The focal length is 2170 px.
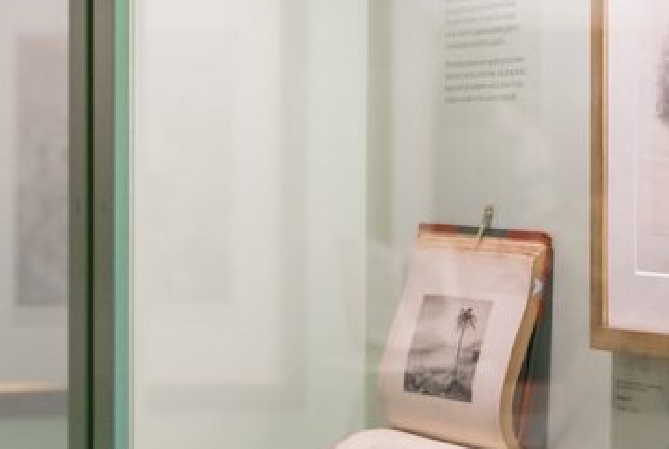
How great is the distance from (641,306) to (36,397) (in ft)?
4.21

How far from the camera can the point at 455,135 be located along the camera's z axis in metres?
2.28

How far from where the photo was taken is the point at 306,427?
8.33 feet

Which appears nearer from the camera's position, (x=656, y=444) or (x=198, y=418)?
(x=656, y=444)

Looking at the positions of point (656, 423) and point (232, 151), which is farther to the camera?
point (232, 151)

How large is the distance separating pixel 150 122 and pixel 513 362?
28.8 inches

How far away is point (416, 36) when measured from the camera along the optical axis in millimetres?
2346

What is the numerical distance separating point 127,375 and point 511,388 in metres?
0.72

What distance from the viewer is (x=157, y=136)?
273 cm

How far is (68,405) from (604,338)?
104 centimetres

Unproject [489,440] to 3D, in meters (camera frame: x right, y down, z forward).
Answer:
(0.16, 0.22, 2.22)

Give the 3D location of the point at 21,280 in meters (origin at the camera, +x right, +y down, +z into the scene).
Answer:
(-0.46, 0.08, 3.14)

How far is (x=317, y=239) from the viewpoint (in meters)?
2.52

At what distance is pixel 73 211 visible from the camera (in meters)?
2.84

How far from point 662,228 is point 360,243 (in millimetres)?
548

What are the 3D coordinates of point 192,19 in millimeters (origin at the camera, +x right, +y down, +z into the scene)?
(-175, -253, 2676)

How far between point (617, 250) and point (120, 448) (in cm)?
96

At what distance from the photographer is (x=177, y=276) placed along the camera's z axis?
8.93 ft

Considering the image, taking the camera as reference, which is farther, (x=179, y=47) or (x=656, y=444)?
(x=179, y=47)

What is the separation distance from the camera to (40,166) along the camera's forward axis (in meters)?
3.07

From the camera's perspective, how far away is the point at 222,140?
2664mm
